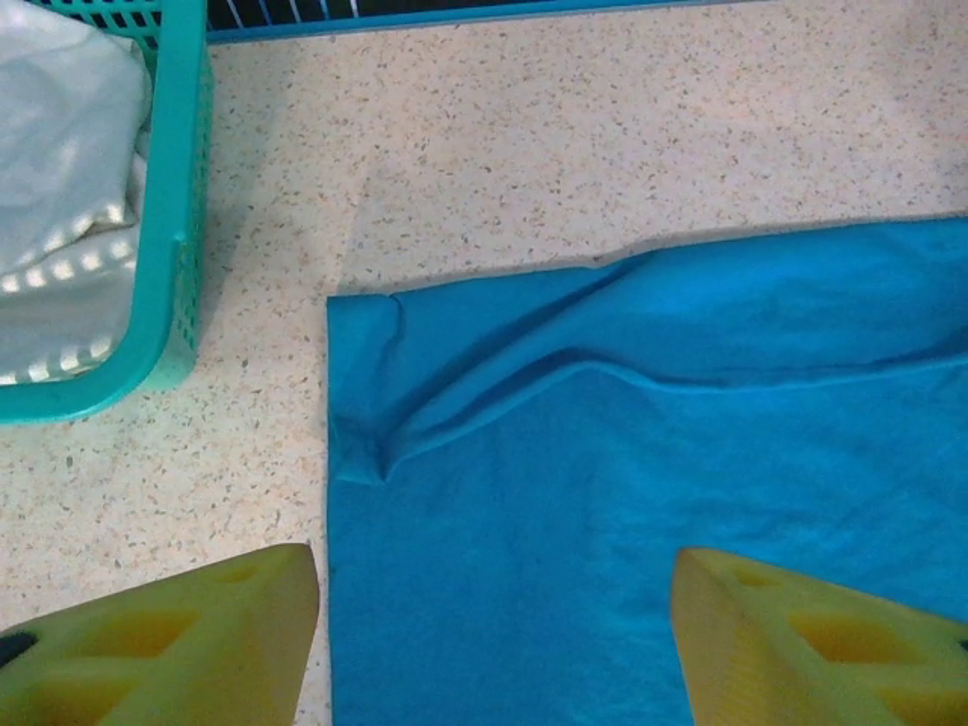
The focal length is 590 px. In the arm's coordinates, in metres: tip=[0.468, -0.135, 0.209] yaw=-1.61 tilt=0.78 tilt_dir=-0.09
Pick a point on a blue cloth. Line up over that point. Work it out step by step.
Blue cloth: at (542, 431)
Going straight down, the gripper lands at: (474, 557)
Offset right in the picture ~ 0.034 m
Offset up in the picture ~ 0.059 m
Picture right, in the arm's axes = (cos(yaw), sin(yaw)) = (cos(-1.61), sin(-1.61)) = (-0.039, -0.999)
Picture up, in the arm's axes = (-sin(yaw), cos(yaw)) = (0.999, -0.039)
Move = offset right * picture right + offset up * picture up = 0.034 * (-0.039, -0.999) + 0.059 * (0.999, -0.039) = (0.058, -0.036) m
New position = tip + move = (0.468, -0.135) + (0.058, -0.036) = (0.526, -0.171) m
Length of the move = sqrt(0.058**2 + (-0.036)**2) = 0.068 m
Lined up already (within 0.02 m)? 0.068 >= 0.02, so no
